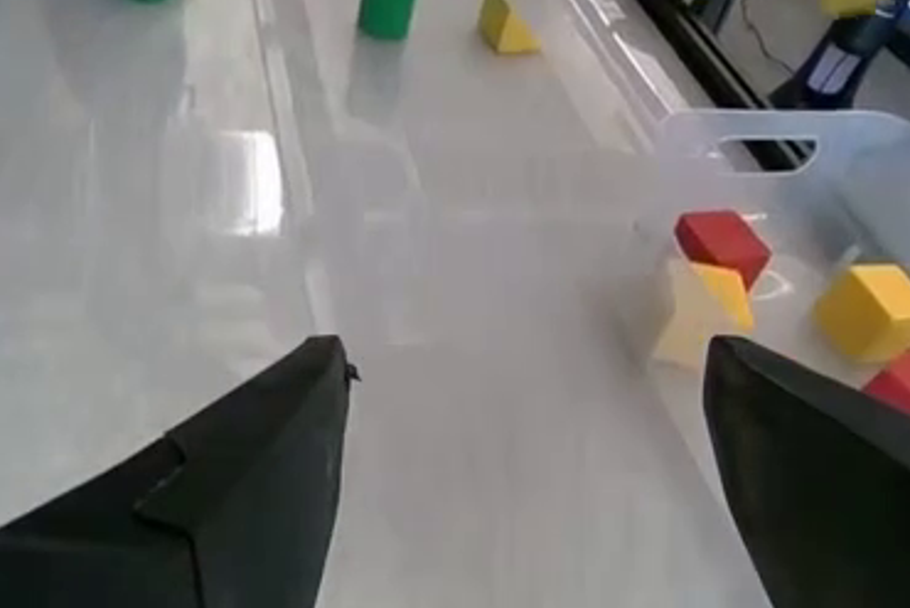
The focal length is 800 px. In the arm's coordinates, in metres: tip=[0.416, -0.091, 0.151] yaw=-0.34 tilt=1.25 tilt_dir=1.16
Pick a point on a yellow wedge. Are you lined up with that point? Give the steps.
Yellow wedge: pixel (507, 25)
Going straight down, the gripper lands: below the picture
Offset right in the picture: about 0.051 m
Offset up in the picture: about 0.377 m
Picture right, in the arm's axes = (cos(yaw), sin(yaw)) = (cos(-0.34), sin(-0.34)) = (0.943, -0.333)
Picture up, in the arm's axes = (-sin(yaw), cos(yaw)) = (0.333, 0.943)
Move = offset right * picture right + offset up * picture up = 0.051 * (0.943, -0.333) + 0.377 * (0.333, 0.943) = (0.174, 0.339) m
New position = tip + move = (0.416, -0.091) + (0.174, 0.339) = (0.590, 0.248) m
Distance to move = sqrt(0.174^2 + 0.339^2) = 0.381 m
Lined up (within 0.02 m)? 0.381 >= 0.02, so no
